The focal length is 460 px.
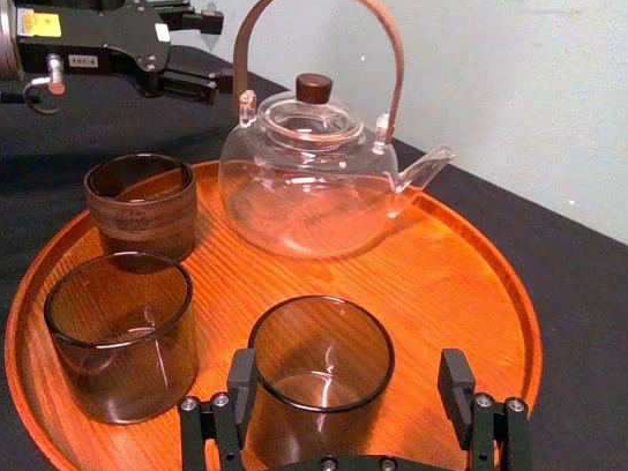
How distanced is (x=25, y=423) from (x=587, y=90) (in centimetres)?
47.2

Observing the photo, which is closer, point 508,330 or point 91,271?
point 91,271

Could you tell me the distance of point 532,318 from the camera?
293mm

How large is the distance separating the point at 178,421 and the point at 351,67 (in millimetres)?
487

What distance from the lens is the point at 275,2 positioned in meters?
0.646

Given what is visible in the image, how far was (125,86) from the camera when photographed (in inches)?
24.89

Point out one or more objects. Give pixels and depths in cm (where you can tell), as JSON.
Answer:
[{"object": "smoky brown glass", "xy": [320, 375]}, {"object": "round wooden tray", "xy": [457, 277], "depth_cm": 34.2}, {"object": "glass teapot", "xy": [308, 185]}]

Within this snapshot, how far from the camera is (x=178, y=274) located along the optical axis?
241mm

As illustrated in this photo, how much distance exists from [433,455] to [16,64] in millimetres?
351

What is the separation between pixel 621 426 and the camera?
0.251 m

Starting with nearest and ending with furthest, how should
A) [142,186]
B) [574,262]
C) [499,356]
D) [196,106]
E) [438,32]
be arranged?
[499,356] → [142,186] → [574,262] → [438,32] → [196,106]

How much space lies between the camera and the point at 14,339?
0.248 meters

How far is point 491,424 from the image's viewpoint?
14.4 cm

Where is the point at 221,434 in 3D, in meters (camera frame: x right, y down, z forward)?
(-0.029, 0.063, 0.146)

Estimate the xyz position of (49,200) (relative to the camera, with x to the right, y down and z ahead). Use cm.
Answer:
(-22.3, -3.0, 39.0)

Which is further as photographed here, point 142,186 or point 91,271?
point 142,186

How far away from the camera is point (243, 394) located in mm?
157

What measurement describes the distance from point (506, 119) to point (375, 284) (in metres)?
0.255
